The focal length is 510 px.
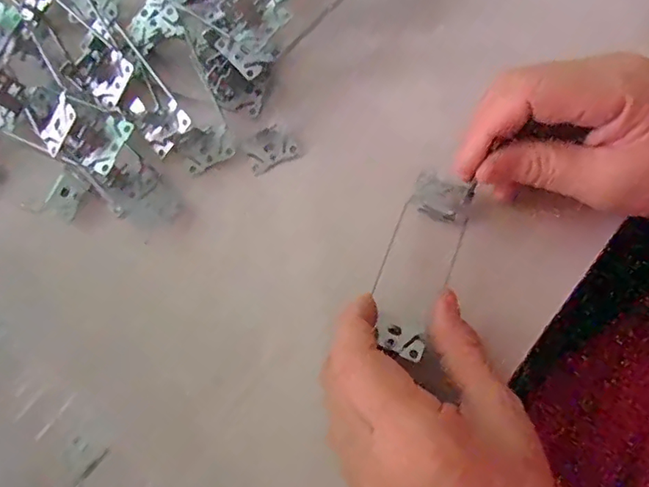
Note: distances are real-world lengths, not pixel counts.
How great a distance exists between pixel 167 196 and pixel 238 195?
0.143 feet

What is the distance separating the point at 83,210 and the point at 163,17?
0.429 ft

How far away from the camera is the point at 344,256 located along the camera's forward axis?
29.5 cm

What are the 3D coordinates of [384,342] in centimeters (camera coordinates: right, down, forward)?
(3.0, 5.0, 25.7)

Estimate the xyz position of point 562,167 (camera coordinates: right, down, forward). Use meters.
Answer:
(0.118, -0.038, 0.255)

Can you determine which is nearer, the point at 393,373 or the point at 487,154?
the point at 393,373

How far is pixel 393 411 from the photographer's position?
0.708 ft

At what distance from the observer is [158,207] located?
1.016 feet

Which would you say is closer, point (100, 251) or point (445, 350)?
point (445, 350)

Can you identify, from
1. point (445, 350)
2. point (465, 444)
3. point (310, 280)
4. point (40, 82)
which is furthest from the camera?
point (40, 82)

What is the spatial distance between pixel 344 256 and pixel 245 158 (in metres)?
0.09

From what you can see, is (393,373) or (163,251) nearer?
(393,373)

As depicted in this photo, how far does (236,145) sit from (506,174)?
157 mm

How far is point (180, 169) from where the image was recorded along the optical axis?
0.32m

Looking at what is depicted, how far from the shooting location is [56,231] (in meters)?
0.30

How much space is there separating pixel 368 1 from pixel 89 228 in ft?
0.76

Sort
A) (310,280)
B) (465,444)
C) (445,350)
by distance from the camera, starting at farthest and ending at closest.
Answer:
(310,280) → (445,350) → (465,444)

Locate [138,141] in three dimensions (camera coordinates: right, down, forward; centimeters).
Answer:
(-11.6, -6.3, 31.8)

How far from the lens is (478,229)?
0.979ft

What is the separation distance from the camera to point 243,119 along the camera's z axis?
317 mm

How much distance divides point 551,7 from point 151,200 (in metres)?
0.30

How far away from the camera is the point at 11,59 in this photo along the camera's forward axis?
0.32 m

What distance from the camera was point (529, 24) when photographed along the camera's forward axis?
13.71 inches
